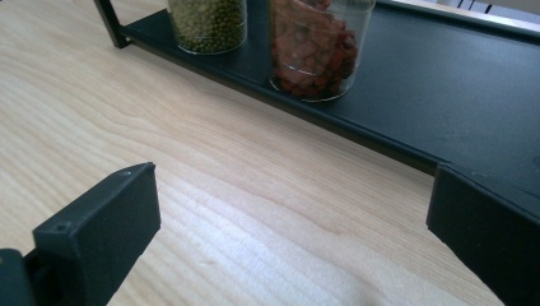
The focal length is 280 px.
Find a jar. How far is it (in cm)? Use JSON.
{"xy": [317, 27], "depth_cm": 15.8}
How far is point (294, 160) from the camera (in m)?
0.171
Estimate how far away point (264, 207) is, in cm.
14.9
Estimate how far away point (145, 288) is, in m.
0.122
